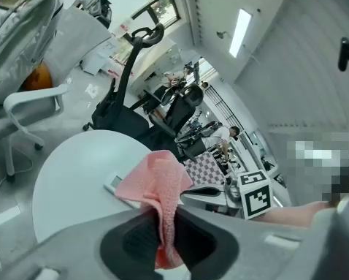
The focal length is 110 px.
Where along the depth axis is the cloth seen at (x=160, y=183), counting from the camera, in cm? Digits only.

9.2

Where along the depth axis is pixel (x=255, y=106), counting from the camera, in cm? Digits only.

305.4

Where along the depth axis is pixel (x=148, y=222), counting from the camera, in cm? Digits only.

7.1

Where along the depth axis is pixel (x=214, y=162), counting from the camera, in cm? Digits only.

191.0

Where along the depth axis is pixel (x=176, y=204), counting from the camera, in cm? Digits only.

8.6

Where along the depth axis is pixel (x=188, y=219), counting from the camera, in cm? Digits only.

7.0

